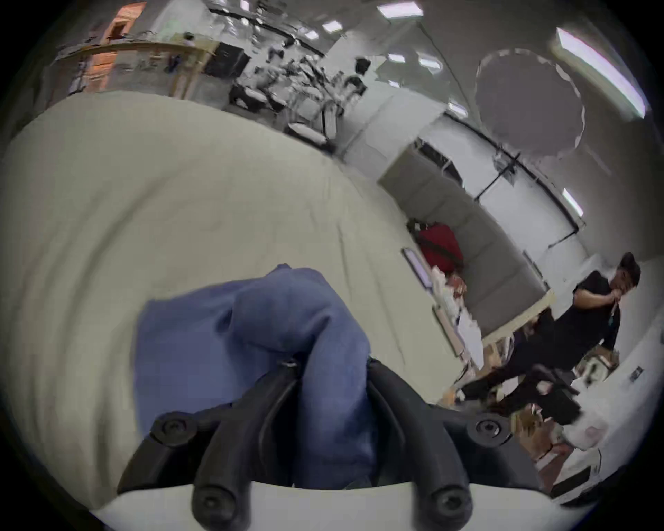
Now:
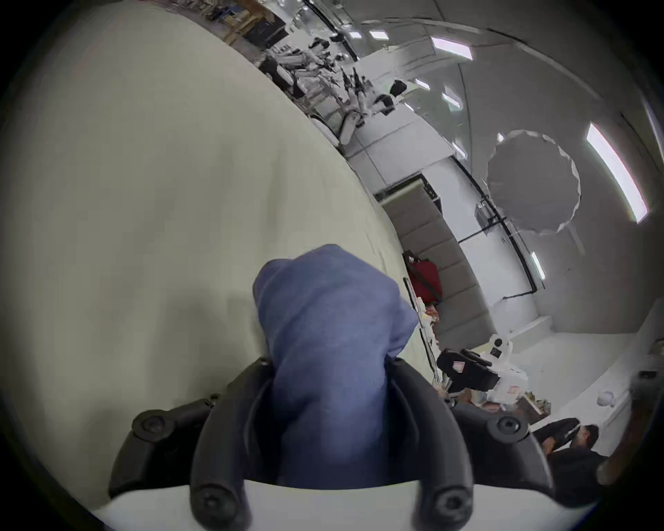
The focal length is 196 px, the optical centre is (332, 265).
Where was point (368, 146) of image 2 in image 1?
[362, 130]
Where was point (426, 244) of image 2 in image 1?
[432, 205]
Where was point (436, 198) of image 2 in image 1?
[448, 162]
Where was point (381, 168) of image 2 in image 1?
[379, 147]
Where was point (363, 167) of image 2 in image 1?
[362, 153]
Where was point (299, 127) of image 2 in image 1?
[220, 132]
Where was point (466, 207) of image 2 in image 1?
[483, 164]
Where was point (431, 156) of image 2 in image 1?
[424, 119]
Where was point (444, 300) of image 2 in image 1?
[468, 264]
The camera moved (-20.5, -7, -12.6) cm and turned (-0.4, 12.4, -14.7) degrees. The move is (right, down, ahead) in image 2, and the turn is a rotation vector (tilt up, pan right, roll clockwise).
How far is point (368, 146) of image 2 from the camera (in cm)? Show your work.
Same point in image 1: (362, 130)
Lens distortion: too large to triangulate
Depth: about 302.7 cm
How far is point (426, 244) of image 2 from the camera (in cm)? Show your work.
Same point in image 1: (432, 205)
Lens distortion: too large to triangulate
Depth: about 112.4 cm
